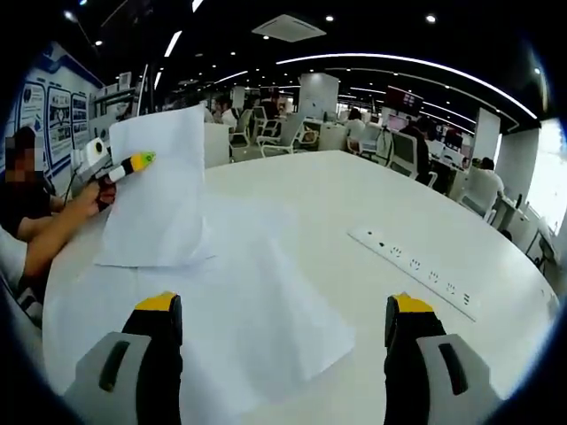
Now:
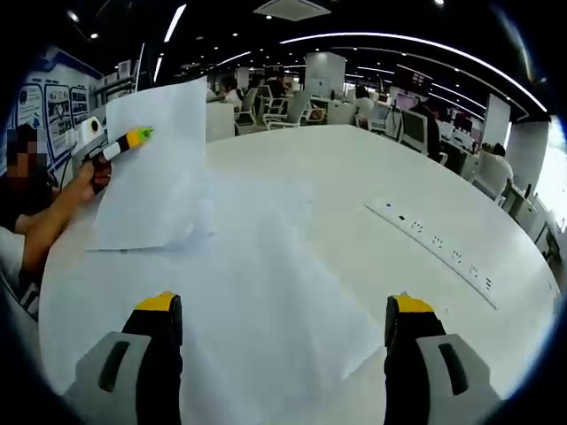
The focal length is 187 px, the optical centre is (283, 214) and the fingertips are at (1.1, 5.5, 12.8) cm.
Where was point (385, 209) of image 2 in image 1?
[366, 237]
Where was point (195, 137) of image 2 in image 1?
[194, 164]
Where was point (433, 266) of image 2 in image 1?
[409, 286]
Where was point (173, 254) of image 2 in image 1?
[173, 272]
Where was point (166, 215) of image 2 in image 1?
[167, 236]
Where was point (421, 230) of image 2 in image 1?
[399, 255]
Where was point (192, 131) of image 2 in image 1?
[192, 158]
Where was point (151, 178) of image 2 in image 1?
[154, 201]
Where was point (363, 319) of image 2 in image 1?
[338, 327]
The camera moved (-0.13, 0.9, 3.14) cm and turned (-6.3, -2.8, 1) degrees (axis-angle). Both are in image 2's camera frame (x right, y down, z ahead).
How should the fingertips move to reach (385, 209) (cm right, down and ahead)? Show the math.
Match in image 1: (366, 237)
Lens distortion: too large to triangulate
Depth ≈ 26.5 cm
Right of the camera ≈ 16.2 cm
Down from the camera ≈ -0.9 cm
From the fingertips = (right, down, depth) - fingertips = (16.2, -0.9, 26.5) - (1.1, 5.5, 12.8) = (15.1, -6.4, 13.7) cm
Would the fingertips close on that exact spot? no
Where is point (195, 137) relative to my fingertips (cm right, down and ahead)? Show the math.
Match in image 1: (194, 164)
Lens distortion: too large to triangulate
Depth ≈ 23.7 cm
Right of the camera ≈ -13.1 cm
Down from the camera ≈ -11.4 cm
From the fingertips = (right, down, depth) - fingertips = (-13.1, -11.4, 23.7) - (1.1, 5.5, 12.8) = (-14.2, -16.9, 10.9) cm
Would the fingertips close on that exact spot? no
